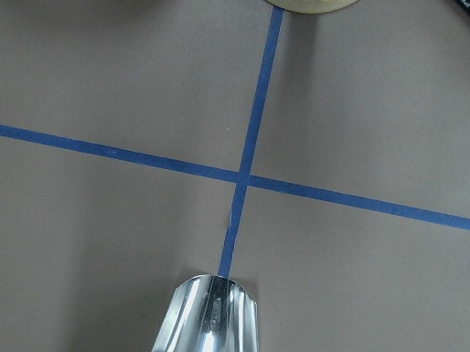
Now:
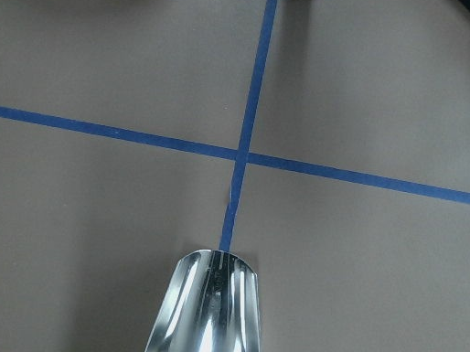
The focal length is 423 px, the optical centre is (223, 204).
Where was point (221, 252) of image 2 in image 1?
[220, 278]
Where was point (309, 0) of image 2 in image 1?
[316, 17]
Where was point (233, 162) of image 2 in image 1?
[234, 184]
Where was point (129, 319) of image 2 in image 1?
[125, 344]
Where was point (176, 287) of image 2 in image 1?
[174, 313]
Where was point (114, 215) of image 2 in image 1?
[111, 237]
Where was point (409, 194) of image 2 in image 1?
[414, 220]
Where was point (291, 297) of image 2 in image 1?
[291, 324]
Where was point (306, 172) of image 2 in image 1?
[309, 196]
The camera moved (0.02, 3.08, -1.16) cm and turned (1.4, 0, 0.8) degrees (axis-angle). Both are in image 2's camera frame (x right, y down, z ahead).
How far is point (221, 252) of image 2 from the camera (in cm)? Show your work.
Match in image 1: (220, 278)
Lens distortion: small
Corrected for the turn = (220, 278) rotated by (-1.4, 0, -0.8) degrees = (221, 289)
Parallax in y = 289 - 252 = 37 px
Pixels from centre = 289 - 204 = 85 px
Depth = (focal length * move down - pixels from centre * move ahead) / parallax = (423 * 3.08 - 85 * (-1.16)) / 37 = (1302.84 - (-98.6)) / 37 = 1401.44 / 37 = 37.9 cm
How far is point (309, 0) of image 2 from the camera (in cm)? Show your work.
Match in image 1: (316, 17)
Lens distortion: small
Corrected for the turn = (316, 17) rotated by (-1.4, 0, -0.8) degrees = (313, 28)
Parallax in y = 28 - 0 = 28 px
Pixels from centre = 28 - 204 = -176 px
Depth = (focal length * move down - pixels from centre * move ahead) / parallax = (423 * 3.08 - (-176) * (-1.16)) / 28 = (1302.84 - 204.16) / 28 = 1098.68 / 28 = 39.2 cm
